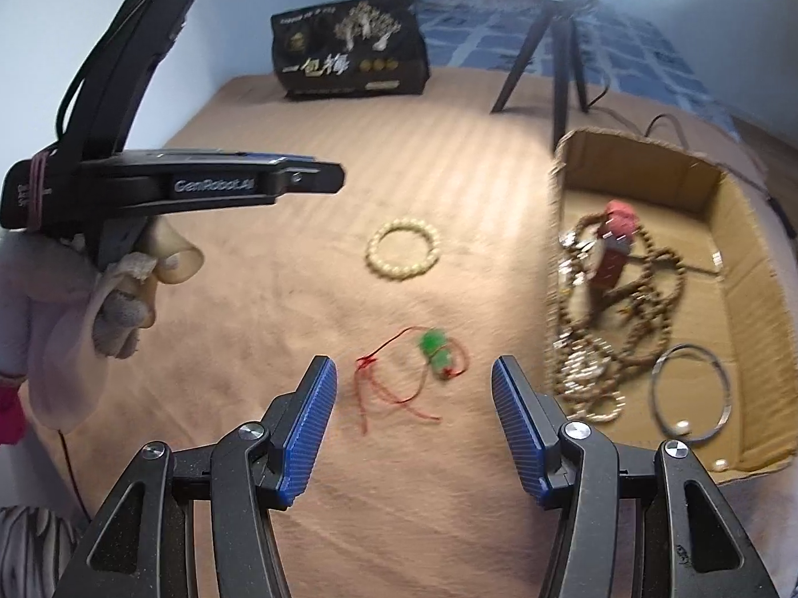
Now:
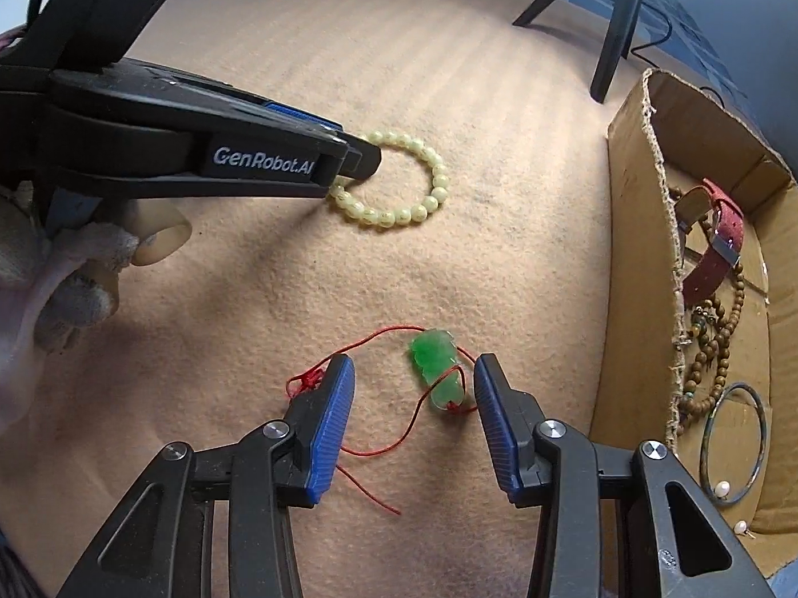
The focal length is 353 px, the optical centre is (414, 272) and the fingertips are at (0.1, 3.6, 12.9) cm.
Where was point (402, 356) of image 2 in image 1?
[417, 346]
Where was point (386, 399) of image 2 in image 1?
[408, 371]
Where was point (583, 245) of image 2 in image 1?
[534, 268]
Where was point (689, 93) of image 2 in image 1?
[606, 139]
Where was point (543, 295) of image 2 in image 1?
[504, 303]
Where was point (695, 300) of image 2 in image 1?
[608, 286]
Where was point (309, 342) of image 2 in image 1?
[362, 344]
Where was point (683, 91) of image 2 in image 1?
[600, 139]
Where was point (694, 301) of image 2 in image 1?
[608, 287]
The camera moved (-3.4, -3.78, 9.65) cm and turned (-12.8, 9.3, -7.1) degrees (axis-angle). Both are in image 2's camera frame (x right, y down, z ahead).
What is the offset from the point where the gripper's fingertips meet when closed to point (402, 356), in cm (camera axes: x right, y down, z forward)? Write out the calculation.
Same point in image 1: (417, 346)
Lens distortion: small
Without the rotation = (417, 346) rotated by (12.8, -9.3, 7.1) degrees = (355, 263)
Disparity in y = 263 - 356 = -93 px
Pixels from centre = 263 - 272 = -9 px
Depth = (focal length · move down - pixels from centre · move ahead) / disparity = (353 · (-3.78) - (-9) · 9.65) / (-93) = (-1334.34 - (-86.85)) / (-93) = -1247.49 / (-93) = 13.4 cm
Right of the camera = (x - centre x) · depth / focal length = (402 - 414) · 13.4 / 353 = -0.5 cm
Down from the camera = (y - centre y) · depth / focal length = (356 - 272) · 13.4 / 353 = 3.2 cm
Offset = (right, down, depth) - fingertips = (-0.5, 3.2, 13.4) - (0.1, 3.6, 12.9) = (-0.6, -0.4, 0.5) cm
Between the fingers? yes
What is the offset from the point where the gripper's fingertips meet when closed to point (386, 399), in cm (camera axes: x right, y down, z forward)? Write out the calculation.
Same point in image 1: (408, 371)
Lens distortion: small
Without the rotation = (408, 371) rotated by (12.8, -9.3, 7.1) degrees = (344, 286)
Disparity in y = 286 - 399 = -113 px
Pixels from centre = 286 - 272 = 14 px
Depth = (focal length · move down - pixels from centre · move ahead) / disparity = (353 · (-3.78) - 14 · 9.65) / (-113) = (-1334.34 - 135.1) / (-113) = -1469.44 / (-113) = 13.0 cm
Right of the camera ≈ -1.1 cm
Down from the camera ≈ 4.9 cm
Offset = (right, down, depth) - fingertips = (-1.1, 4.9, 13.0) - (0.1, 3.6, 12.9) = (-1.2, 1.3, 0.1) cm
Between the fingers? maybe
